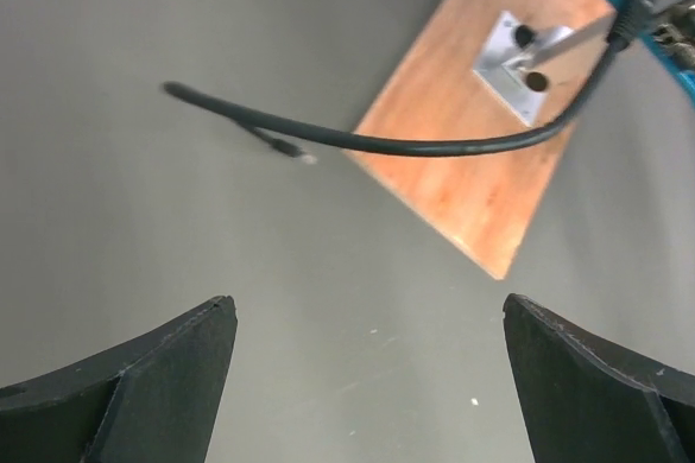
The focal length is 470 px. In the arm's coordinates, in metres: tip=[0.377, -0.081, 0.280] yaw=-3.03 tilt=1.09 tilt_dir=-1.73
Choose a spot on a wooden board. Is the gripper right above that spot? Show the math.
Wooden board: pixel (479, 201)
Going straight down, the gripper lands at: (229, 314)
Gap right in the image ≈ 0.254 m
Gap up in the image ≈ 0.119 m
Image right, in the arm's axes = (cos(yaw), sin(yaw)) = (cos(-3.03), sin(-3.03)) = (-0.994, -0.111)
Image up, in the arm's axes = (-sin(yaw), cos(yaw)) = (0.111, -0.994)
Move = gap right * image right + gap up * image up = 0.254 * (-0.994, -0.111) + 0.119 * (0.111, -0.994) = (-0.239, -0.146) m
Target = tip + move = (0.377, -0.081) + (-0.239, -0.146) = (0.138, -0.227) m
Distance to move = sqrt((-0.239)^2 + (-0.146)^2) = 0.280 m
Lined up (within 0.02 m)? 0.280 >= 0.02, so no
